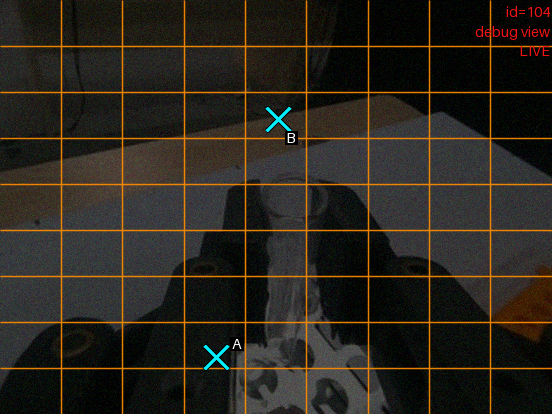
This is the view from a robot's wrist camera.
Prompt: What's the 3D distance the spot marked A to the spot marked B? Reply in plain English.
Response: 0.516m

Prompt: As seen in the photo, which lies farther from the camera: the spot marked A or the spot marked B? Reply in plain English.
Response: The spot marked B, I'd say.

